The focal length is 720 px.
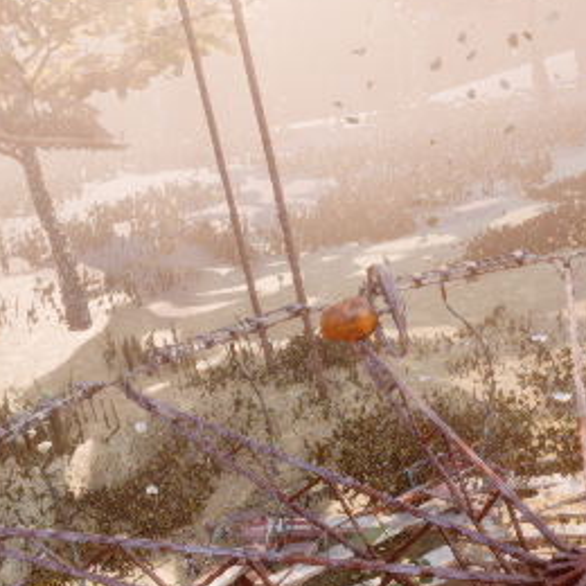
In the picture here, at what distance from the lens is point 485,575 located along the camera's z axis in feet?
13.1

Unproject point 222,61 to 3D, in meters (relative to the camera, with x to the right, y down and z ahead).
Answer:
(-8.14, -24.73, 80.07)

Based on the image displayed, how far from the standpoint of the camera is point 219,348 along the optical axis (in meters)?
20.4

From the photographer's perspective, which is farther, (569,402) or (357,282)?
(357,282)

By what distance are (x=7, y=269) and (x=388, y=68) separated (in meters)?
46.0

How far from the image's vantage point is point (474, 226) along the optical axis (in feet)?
94.4

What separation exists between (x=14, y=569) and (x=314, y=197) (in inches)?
1276

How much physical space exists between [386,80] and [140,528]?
6073 centimetres

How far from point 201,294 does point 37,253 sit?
11.0 metres

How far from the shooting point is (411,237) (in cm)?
2951

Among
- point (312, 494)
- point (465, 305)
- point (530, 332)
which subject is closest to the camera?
point (312, 494)

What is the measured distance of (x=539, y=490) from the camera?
947cm

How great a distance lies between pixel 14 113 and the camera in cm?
2447

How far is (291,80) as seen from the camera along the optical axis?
64300mm

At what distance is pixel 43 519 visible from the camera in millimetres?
12544

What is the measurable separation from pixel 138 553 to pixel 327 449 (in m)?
3.83

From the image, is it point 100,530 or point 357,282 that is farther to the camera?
point 357,282

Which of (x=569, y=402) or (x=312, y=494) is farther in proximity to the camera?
(x=569, y=402)

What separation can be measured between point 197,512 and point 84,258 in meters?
22.0

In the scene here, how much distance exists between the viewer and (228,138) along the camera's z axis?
201 feet

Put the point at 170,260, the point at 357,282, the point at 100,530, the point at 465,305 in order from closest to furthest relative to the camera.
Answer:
the point at 100,530 < the point at 465,305 < the point at 357,282 < the point at 170,260

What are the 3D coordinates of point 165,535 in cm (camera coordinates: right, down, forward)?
(-226, 427, 1216)

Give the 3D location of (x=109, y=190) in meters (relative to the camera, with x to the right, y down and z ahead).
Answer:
(-12.80, -6.84, 49.16)
